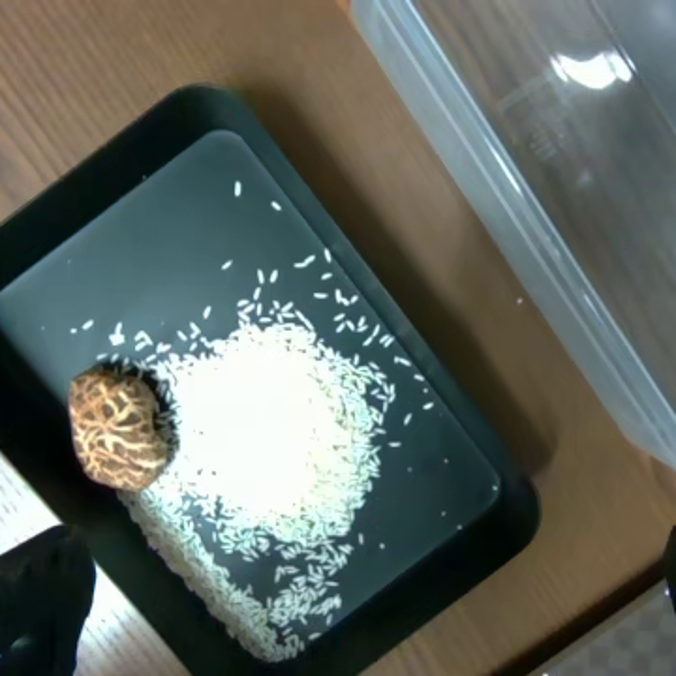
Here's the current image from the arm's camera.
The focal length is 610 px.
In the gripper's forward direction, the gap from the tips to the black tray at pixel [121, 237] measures 23 centimeters.
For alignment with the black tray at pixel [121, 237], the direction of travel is left.
